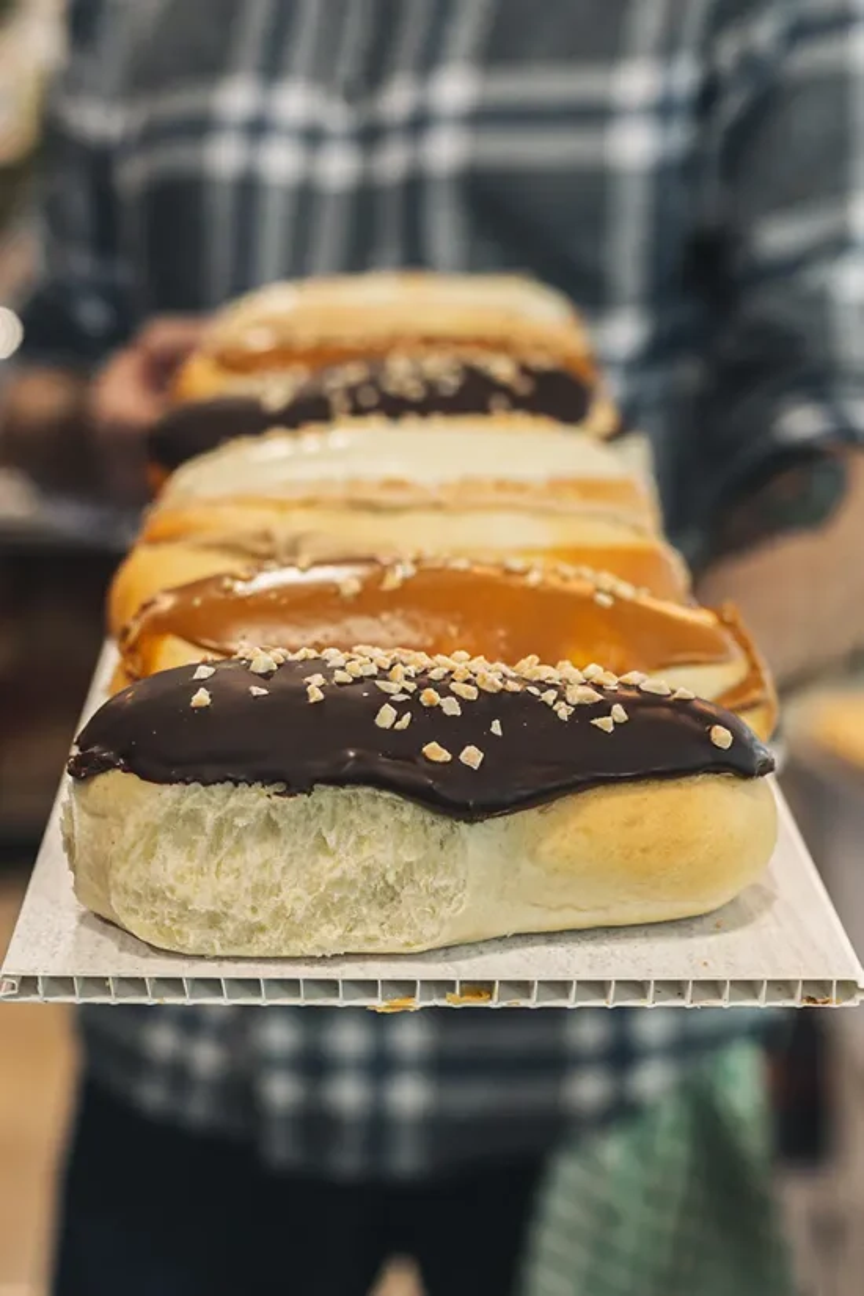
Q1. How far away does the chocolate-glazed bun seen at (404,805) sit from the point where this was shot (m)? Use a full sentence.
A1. The distance from the camera to the chocolate-glazed bun seen at (404,805) is 0.428 metres.

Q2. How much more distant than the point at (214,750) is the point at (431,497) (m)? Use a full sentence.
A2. The camera's distance to the point at (431,497) is greater than its distance to the point at (214,750) by 0.091 metres.

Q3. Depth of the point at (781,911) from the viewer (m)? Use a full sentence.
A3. From the viewpoint of this photo, the point at (781,911) is 0.434 metres away.

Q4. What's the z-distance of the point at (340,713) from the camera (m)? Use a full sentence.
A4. The point at (340,713) sits 0.419 metres from the camera.

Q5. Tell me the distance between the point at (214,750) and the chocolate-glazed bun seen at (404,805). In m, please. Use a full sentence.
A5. Going straight from the point at (214,750) to the chocolate-glazed bun seen at (404,805) covers 0.042 metres.

